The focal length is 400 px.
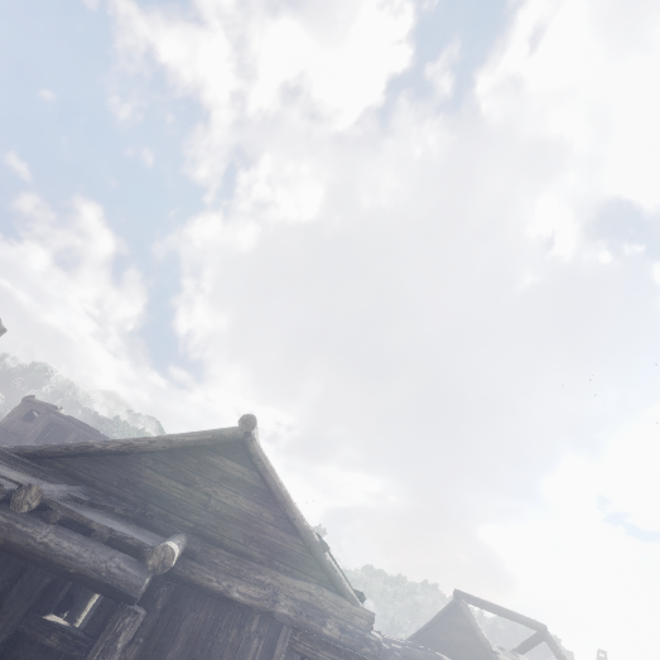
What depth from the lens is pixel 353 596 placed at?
28.4 ft

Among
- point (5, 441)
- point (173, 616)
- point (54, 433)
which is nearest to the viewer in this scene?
point (173, 616)

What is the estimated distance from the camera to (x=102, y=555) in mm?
6196

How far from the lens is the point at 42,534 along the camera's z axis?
614cm

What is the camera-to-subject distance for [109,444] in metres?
8.98

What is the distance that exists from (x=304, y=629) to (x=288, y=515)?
226cm

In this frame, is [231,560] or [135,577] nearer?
[135,577]

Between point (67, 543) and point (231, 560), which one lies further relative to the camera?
point (231, 560)

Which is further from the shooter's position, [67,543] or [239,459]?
[239,459]

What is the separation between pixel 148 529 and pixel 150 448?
1.70m

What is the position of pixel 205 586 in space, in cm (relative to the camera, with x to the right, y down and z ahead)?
(-253, 529, 799)

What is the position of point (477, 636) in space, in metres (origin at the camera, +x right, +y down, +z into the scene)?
(6.37, 13.33, 16.06)

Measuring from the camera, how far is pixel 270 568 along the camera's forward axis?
28.1 ft

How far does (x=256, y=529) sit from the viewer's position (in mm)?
8880

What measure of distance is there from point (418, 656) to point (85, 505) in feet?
54.3

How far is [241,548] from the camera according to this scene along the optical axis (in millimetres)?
8660

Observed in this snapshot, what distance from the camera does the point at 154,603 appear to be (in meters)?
7.45

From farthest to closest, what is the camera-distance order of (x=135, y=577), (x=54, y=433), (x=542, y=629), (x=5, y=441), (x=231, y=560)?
1. (x=54, y=433)
2. (x=5, y=441)
3. (x=542, y=629)
4. (x=231, y=560)
5. (x=135, y=577)

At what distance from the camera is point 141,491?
8.80m

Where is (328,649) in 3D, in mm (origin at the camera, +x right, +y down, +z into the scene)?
(-9, 2966, 3497)

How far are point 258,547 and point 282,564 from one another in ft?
2.17

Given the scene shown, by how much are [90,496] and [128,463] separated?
908mm

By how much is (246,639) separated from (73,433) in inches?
1196
